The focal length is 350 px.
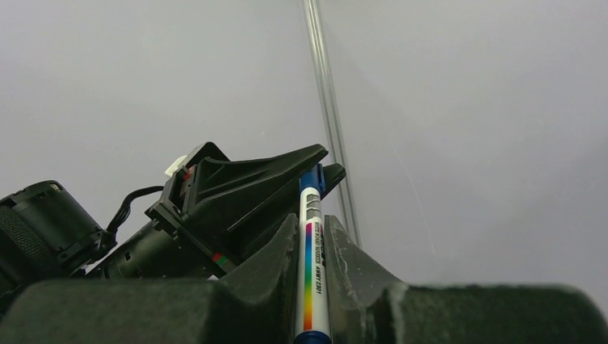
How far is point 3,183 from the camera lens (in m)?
0.544

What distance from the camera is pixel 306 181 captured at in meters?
0.187

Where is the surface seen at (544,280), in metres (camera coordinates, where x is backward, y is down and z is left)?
(-0.612, 0.198, -0.439)

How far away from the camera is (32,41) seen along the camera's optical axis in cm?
60.1

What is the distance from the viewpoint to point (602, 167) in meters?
0.531

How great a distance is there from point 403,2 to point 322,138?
0.375 meters

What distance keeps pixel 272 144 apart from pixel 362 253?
2.485 ft

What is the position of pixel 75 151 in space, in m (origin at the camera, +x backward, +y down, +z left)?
(-0.602, -0.035, 0.388)

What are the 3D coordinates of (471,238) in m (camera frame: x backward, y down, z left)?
(-0.707, 0.138, -0.349)

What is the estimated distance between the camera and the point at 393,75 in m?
0.804

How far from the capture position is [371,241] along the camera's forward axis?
2.975ft

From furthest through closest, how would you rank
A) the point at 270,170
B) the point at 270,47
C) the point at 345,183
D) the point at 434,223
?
the point at 345,183
the point at 270,47
the point at 434,223
the point at 270,170

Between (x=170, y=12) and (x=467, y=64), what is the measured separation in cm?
61.8

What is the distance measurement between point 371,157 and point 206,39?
0.474 metres

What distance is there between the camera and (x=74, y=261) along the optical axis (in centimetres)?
22.7

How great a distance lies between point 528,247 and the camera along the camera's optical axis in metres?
0.627

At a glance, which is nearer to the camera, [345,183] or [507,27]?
[507,27]

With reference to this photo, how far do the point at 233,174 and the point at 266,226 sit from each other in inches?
2.00

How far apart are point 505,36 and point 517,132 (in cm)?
17.5

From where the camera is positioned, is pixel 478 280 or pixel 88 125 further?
pixel 478 280

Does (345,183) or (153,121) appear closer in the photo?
(153,121)

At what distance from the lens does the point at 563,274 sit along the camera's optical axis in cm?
58.8

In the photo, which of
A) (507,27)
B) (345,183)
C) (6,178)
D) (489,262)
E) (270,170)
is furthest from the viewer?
(345,183)
